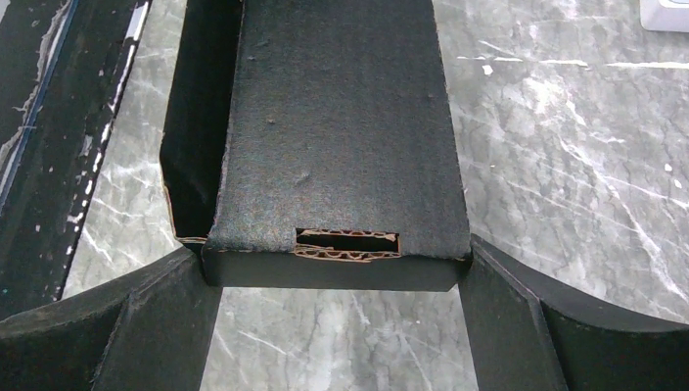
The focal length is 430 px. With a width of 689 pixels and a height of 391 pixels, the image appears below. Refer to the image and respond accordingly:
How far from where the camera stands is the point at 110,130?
303 mm

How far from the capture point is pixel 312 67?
0.145 meters

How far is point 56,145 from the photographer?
0.305 meters

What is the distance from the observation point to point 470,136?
10.43 inches

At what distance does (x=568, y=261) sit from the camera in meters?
0.236

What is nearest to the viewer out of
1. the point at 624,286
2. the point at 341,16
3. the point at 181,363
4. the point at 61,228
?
the point at 181,363

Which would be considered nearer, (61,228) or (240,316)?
(240,316)

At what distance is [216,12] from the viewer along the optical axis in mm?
159

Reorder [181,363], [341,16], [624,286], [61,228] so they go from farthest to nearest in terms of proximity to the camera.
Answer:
[61,228] > [624,286] > [341,16] > [181,363]

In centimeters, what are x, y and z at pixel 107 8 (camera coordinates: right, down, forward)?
(-18.5, -14.6, 33.5)

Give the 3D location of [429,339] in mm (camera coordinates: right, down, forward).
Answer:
(47, 80, 235)

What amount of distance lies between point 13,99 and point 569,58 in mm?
393

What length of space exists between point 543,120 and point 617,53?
69 millimetres

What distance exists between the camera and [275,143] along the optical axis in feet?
0.426

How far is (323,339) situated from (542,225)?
0.468 ft

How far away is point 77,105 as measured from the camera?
31.2 centimetres

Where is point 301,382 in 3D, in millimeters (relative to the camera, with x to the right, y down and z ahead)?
(-24, 104, 238)

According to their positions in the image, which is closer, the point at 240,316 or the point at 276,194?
the point at 276,194

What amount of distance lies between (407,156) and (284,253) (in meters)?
0.050

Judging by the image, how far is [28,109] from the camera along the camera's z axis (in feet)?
1.025

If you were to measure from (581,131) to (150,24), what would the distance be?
0.316 m

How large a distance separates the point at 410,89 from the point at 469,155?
4.96 inches

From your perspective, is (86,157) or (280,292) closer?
(280,292)
